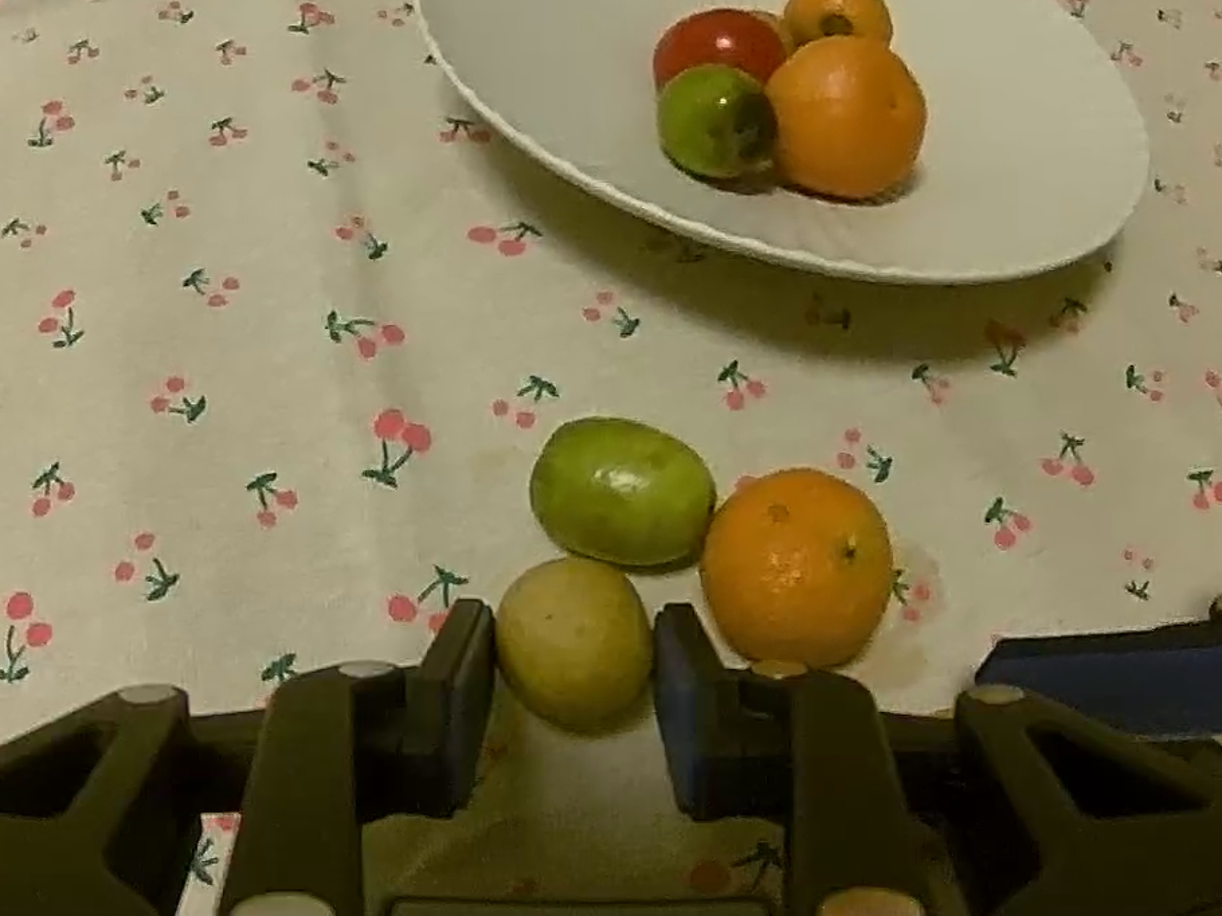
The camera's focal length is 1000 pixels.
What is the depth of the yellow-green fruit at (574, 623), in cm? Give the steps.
True size ≈ 2.9 cm
Endpoints: (574, 556), (574, 732)
Size in pixels = 732 − 556 = 176 px
Depth = focal length × true size ÷ size in pixels = 1000 × 2.9 ÷ 176 = 16.5 cm
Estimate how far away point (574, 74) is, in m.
0.266
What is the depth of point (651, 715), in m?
0.175
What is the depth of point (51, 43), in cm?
27.8
